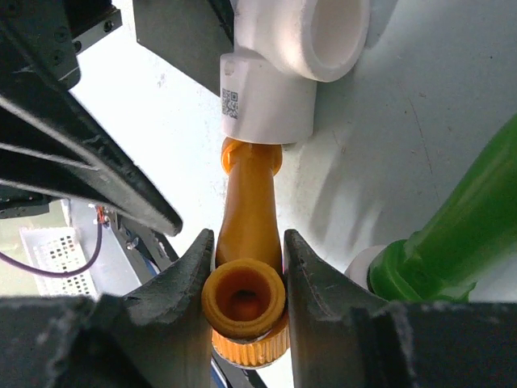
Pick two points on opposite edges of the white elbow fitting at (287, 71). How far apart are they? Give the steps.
Actual span ~ 4.4 cm
Opposite edges: (220, 71), (347, 71)
Span in pixels = 347 - 220 = 127 px
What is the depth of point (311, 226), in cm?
16.5
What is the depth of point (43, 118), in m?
0.10
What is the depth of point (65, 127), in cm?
9.9
